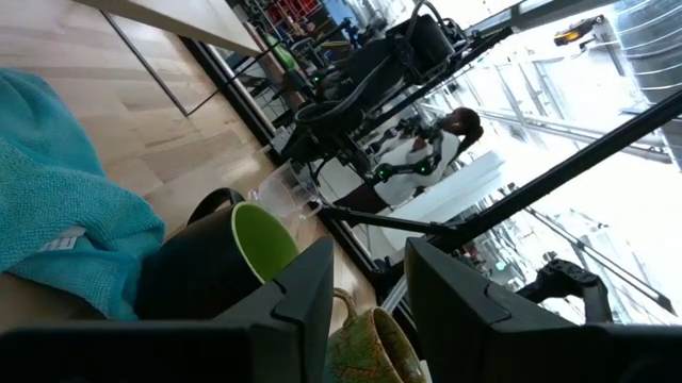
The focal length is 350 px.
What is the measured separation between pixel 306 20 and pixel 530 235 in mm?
3998

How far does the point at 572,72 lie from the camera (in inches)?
133.74

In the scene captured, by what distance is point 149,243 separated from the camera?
274 millimetres

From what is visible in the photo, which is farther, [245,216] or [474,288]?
[245,216]

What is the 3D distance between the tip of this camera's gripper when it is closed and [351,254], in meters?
0.727

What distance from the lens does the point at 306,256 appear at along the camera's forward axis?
88mm

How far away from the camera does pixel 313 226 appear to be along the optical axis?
2.406 ft

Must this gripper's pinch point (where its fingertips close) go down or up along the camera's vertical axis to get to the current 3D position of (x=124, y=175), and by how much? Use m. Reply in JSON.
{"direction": "up", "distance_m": 0.037}

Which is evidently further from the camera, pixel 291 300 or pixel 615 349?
pixel 291 300

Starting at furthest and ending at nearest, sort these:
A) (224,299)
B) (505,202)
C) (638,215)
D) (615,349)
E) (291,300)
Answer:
(638,215)
(505,202)
(224,299)
(291,300)
(615,349)

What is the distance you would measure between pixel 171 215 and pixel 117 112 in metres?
0.132

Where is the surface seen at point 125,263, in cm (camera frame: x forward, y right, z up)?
(23.4, -14.9, -4.7)

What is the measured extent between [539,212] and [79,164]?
5.049m

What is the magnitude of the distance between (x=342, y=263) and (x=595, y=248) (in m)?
4.435

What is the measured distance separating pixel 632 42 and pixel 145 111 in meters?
2.811

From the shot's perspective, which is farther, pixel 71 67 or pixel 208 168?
pixel 208 168

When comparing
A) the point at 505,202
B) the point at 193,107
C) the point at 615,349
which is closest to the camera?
the point at 615,349

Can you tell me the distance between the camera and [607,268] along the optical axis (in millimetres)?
3879

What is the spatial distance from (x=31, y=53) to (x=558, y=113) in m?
4.570

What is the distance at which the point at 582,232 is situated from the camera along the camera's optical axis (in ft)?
13.571

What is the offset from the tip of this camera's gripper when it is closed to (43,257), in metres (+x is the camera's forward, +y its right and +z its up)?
(0.084, -0.181, -0.017)

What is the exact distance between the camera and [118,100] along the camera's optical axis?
383 mm

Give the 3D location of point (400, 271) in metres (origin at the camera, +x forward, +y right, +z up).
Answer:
(0.832, 0.137, -0.188)

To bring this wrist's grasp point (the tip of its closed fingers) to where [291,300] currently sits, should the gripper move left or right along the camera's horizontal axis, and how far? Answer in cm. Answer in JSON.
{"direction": "left", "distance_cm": 2.0}

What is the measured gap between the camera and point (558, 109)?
384.9 centimetres

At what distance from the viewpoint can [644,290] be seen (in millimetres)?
3592

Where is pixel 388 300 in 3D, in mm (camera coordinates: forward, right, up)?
(782, 102, -242)
